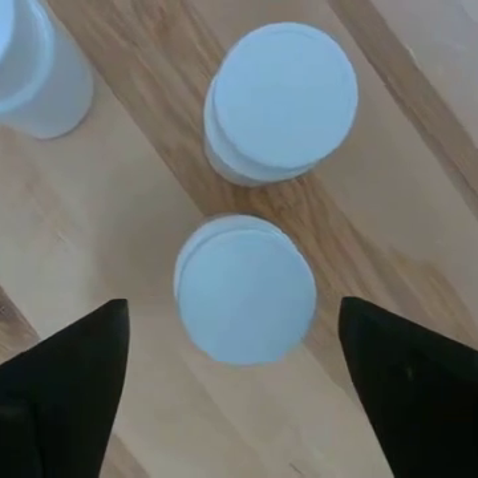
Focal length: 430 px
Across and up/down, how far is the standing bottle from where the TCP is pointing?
right by 0.1 centimetres; up by 0.7 centimetres

